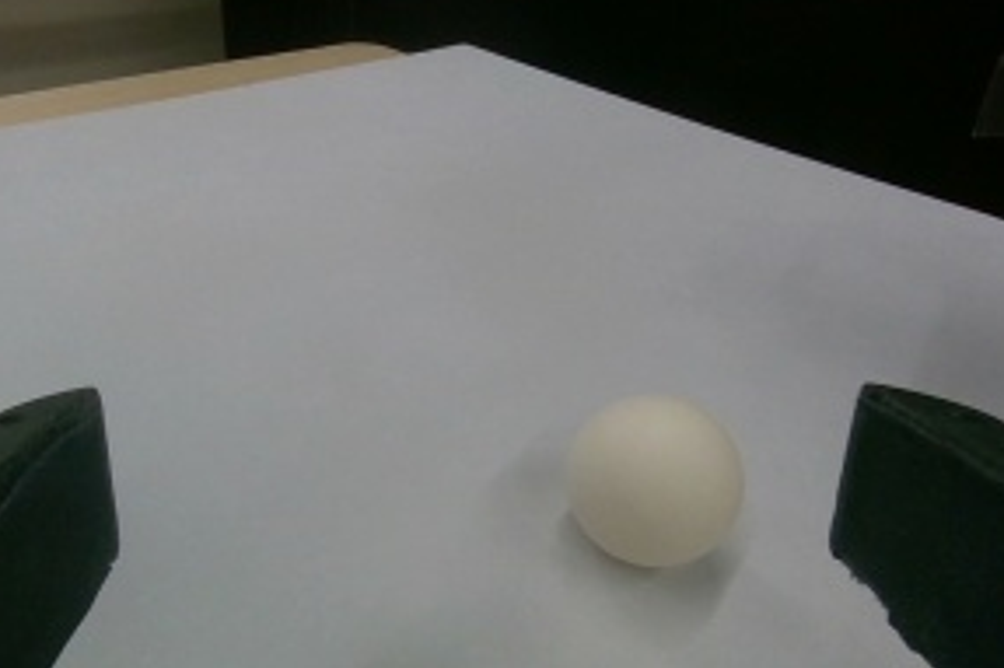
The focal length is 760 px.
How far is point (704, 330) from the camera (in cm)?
27.7
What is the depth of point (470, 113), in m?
0.438
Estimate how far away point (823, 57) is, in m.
0.743
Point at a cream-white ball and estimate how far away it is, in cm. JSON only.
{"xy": [655, 480], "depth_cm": 16.3}
